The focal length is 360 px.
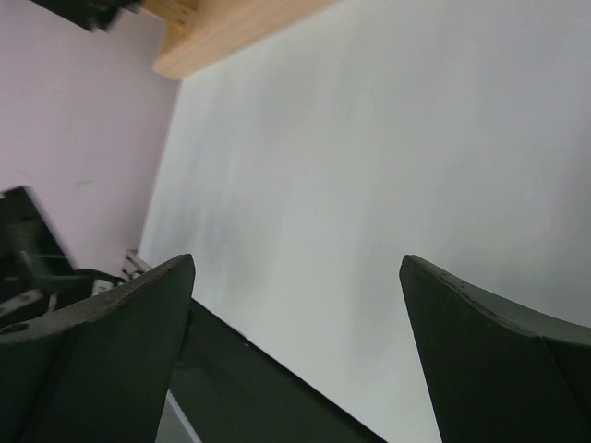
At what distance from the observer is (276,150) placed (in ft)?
1.276

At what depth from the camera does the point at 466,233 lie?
0.206 meters

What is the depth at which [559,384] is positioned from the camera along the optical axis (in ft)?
0.198

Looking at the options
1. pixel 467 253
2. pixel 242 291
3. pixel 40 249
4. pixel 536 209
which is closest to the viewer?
pixel 536 209

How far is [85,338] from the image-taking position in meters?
0.076

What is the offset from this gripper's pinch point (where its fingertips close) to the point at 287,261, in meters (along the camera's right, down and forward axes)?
(-0.010, 0.018, 0.183)

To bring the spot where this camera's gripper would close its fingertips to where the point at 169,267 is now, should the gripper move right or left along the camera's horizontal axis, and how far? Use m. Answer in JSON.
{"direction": "left", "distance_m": 0.046}

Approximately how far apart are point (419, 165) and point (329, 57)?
0.562ft

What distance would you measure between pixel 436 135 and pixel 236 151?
28.9 cm

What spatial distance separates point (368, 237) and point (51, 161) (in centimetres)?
69.0

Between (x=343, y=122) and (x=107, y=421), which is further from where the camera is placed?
(x=343, y=122)

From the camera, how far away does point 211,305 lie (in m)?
0.428

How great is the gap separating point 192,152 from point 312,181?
1.111ft

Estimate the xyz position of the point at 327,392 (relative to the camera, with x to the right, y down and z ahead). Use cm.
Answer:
(2.0, 12.3, 26.2)

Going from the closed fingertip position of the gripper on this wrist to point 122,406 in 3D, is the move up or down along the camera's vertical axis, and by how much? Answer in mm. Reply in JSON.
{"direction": "down", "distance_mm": 30}

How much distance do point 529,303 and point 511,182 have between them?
0.209 ft

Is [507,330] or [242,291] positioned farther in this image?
[242,291]

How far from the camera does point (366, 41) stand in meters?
0.311

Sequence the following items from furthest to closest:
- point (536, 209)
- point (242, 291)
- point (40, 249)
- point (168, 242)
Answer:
point (168, 242) > point (242, 291) > point (40, 249) > point (536, 209)

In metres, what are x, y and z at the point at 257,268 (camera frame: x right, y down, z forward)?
(-0.043, 0.045, 0.370)

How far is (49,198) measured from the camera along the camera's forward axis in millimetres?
694

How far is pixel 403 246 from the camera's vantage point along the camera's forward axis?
23.8 centimetres

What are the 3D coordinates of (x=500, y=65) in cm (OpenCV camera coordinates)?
(11.8, -9.3, 21.0)

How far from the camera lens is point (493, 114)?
0.208 m

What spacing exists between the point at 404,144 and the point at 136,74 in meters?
0.695

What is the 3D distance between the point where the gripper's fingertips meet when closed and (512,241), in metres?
0.118

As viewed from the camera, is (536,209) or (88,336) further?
(536,209)
